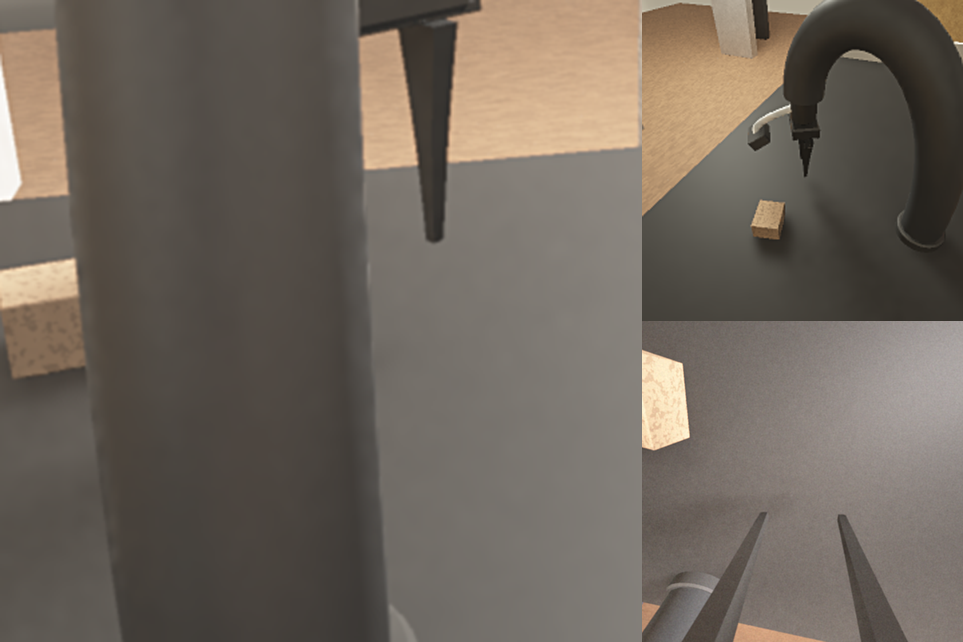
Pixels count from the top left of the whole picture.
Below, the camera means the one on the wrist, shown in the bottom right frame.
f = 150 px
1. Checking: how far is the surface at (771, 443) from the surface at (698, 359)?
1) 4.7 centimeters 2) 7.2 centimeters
2) 7.2 centimeters
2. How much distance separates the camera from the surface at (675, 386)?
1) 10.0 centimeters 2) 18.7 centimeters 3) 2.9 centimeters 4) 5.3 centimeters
1) 10.0 centimeters
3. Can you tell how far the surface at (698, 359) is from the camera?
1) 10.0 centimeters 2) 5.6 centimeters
1) 10.0 centimeters
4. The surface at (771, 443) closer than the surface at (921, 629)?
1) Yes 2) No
1) Yes
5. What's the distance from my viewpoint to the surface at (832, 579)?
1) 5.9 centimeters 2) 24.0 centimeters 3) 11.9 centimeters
2) 24.0 centimeters
